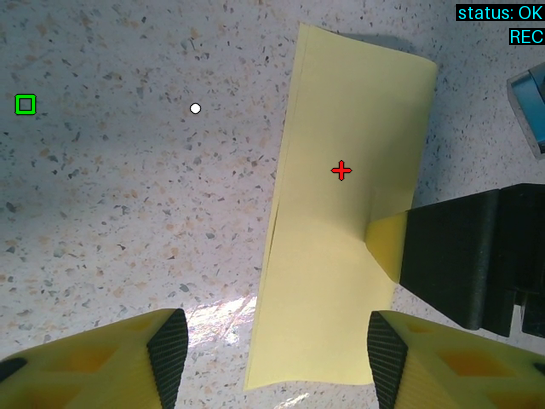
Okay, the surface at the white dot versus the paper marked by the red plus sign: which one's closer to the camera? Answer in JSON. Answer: {"result": "surface at the white dot"}
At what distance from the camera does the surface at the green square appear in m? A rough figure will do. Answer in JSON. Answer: {"result_m": 0.11}
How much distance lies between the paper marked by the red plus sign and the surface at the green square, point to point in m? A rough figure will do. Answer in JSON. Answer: {"result_m": 0.15}
